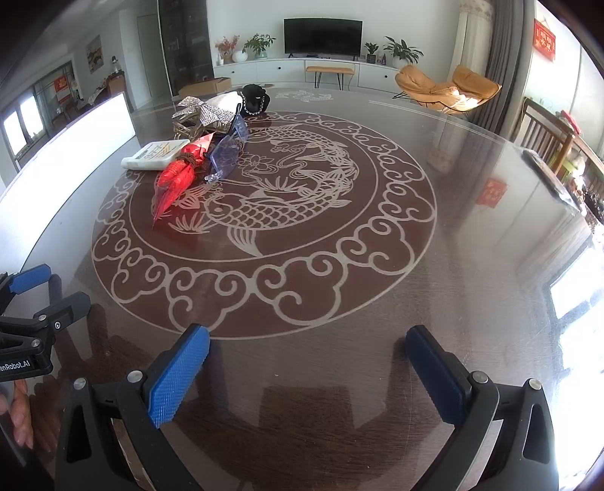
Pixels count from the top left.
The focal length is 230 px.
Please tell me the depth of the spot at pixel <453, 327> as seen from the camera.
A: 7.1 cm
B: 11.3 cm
B
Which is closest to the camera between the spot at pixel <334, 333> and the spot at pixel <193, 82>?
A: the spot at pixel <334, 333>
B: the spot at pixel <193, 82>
A
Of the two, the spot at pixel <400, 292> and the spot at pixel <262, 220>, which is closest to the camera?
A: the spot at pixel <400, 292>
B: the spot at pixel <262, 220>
A
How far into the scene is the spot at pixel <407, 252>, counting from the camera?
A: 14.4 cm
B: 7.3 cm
A
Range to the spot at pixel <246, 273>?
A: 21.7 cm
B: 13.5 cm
B
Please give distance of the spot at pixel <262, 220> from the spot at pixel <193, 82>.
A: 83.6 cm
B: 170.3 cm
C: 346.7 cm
C
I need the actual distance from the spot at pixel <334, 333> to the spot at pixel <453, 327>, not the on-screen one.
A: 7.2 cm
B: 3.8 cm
A
